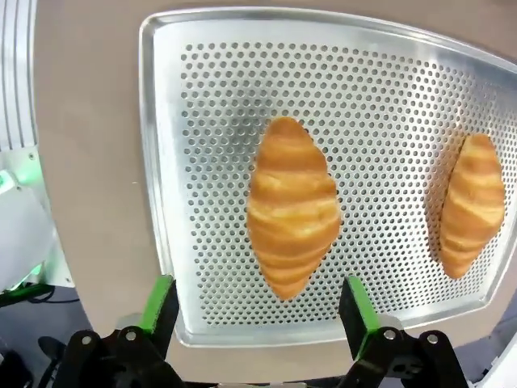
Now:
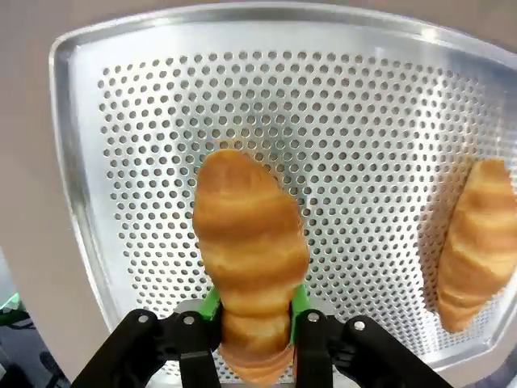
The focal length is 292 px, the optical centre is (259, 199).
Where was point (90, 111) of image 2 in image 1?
[174, 78]
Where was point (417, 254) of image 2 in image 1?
[423, 207]
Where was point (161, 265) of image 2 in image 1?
[222, 212]
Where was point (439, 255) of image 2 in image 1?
[441, 209]
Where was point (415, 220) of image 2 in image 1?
[420, 178]
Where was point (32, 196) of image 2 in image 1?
[99, 153]
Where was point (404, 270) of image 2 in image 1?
[414, 220]
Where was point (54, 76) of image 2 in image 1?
[140, 46]
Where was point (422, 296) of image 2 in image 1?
[427, 245]
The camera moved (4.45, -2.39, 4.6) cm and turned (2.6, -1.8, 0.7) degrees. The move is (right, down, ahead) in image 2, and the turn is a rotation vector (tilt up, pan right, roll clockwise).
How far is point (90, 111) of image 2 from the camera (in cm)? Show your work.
Match in image 1: (174, 78)
Lens distortion: too large to triangulate
Estimated depth ≈ 15.1 cm
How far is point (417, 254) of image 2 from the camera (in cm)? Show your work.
Match in image 1: (423, 207)
Lens distortion: too large to triangulate
Estimated depth ≈ 19.1 cm
